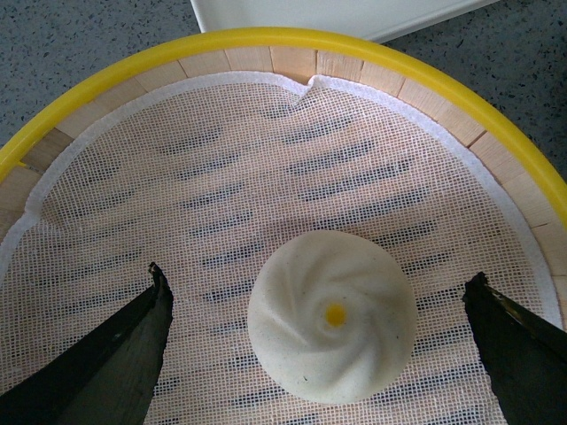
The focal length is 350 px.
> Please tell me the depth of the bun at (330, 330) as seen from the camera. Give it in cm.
Roughly 10.3cm from the viewpoint.
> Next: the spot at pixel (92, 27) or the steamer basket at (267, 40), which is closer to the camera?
The steamer basket at (267, 40) is in front.
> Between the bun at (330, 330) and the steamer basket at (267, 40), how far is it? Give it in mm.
roughly 100mm
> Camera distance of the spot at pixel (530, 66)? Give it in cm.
Estimated at 17.8cm.
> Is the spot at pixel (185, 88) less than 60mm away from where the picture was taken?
no
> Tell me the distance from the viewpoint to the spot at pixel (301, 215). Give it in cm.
About 14.7cm.
